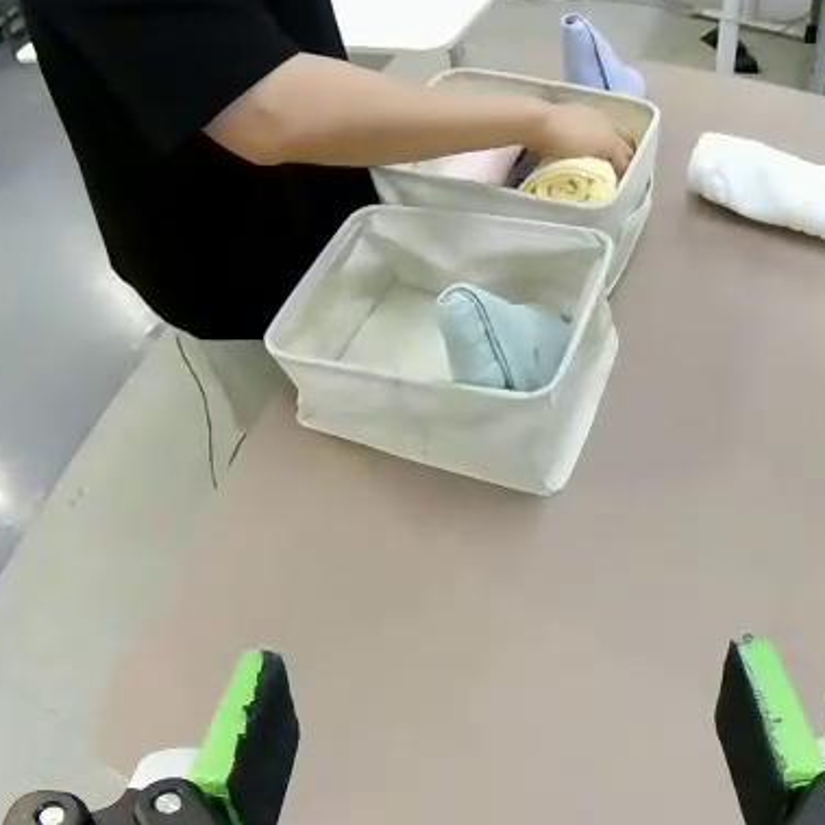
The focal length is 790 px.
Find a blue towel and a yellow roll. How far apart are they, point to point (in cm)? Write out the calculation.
Blue towel: at (501, 345), depth: about 62.5 cm
Yellow roll: at (584, 181), depth: about 79.5 cm
Offset in the image plane: about 21.9 cm
Depth offset = 79.5 - 62.5 = 17.0 cm
Distance = sqrt(offset in the image plane^2 + depth offset^2) = sqrt(21.9^2 + 17.0^2) = 27.7 cm
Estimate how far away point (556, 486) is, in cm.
71.0
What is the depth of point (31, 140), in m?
2.967
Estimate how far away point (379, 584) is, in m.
0.677
